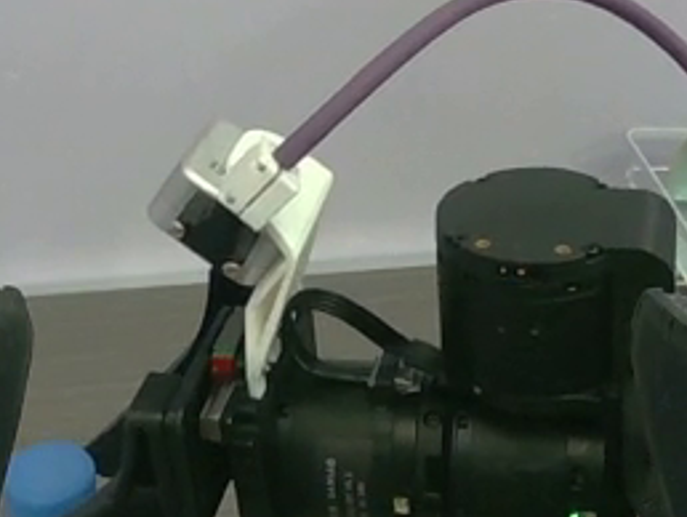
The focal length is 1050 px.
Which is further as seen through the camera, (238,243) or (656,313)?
(238,243)

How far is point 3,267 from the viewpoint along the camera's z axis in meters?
0.84

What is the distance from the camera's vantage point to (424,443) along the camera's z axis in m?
0.33

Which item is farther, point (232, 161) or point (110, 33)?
point (110, 33)

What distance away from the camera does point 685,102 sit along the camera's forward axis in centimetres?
91.3

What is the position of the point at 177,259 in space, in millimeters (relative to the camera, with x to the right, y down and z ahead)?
(-138, 0, 877)

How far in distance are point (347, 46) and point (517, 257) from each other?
554 millimetres

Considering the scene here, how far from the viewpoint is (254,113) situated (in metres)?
0.82

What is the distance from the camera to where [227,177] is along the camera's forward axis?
301mm

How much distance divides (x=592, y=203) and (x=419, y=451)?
0.09 meters

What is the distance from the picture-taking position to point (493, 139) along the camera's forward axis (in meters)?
0.89

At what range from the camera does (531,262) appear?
0.28 metres

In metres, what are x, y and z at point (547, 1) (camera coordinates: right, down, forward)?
(0.164, -0.207, 0.826)

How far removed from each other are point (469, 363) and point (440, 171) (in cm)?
59.9

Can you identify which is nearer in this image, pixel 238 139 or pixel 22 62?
pixel 238 139

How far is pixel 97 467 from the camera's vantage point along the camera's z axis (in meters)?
0.42

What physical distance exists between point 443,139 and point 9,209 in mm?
355
